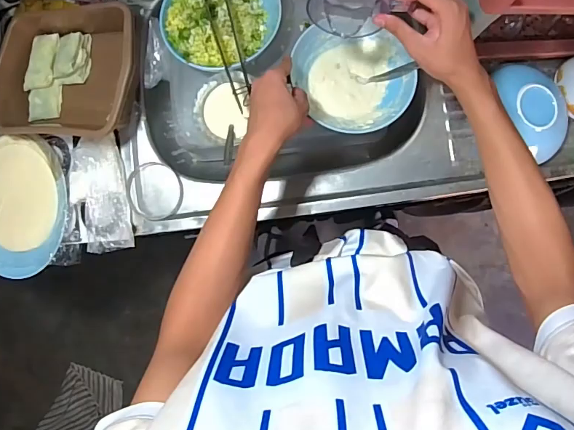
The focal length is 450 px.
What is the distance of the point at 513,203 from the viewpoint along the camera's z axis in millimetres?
424

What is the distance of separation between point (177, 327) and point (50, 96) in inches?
20.32

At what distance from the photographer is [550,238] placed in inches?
15.48

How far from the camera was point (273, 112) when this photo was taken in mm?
513

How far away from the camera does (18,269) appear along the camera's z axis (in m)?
0.72

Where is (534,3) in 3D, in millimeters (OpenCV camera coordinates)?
(289, -243, 422)

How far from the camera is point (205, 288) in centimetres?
45.6

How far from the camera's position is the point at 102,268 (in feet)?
5.15

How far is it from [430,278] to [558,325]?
0.455 feet

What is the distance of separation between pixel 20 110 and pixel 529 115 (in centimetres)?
88.0

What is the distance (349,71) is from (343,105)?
0.06 m

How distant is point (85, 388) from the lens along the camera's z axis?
155.9cm

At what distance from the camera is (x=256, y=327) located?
0.40m

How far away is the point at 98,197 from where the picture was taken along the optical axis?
2.208 feet

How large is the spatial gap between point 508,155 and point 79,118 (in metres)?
0.68

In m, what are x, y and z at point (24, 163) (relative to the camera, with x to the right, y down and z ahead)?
(-0.482, -0.079, 0.713)

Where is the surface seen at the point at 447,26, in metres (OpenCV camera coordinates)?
(0.173, -0.202, 0.430)
